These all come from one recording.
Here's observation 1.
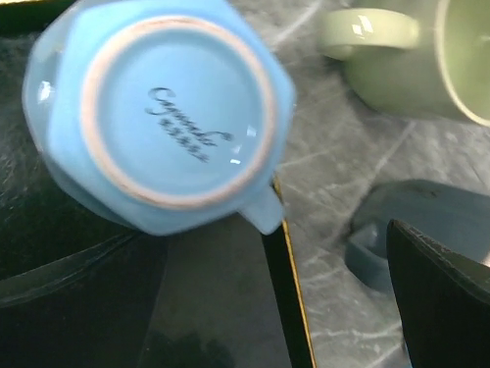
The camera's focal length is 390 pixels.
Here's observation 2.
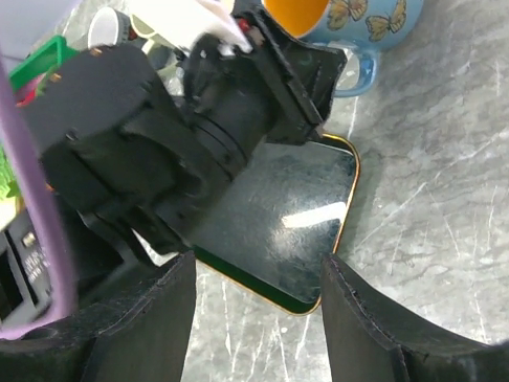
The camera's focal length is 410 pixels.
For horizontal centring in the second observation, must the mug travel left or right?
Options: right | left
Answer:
left
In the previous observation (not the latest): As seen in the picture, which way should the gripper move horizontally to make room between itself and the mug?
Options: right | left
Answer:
left
